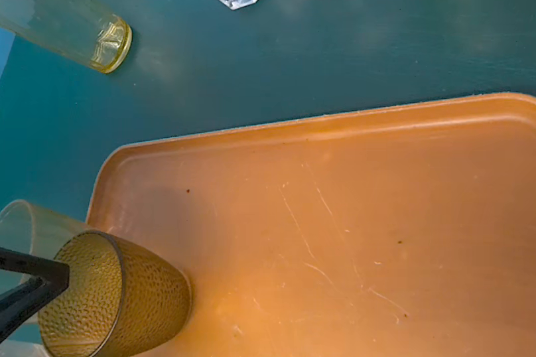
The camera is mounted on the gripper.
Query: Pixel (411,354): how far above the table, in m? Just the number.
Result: 0.000
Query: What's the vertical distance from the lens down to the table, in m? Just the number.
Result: 0.245
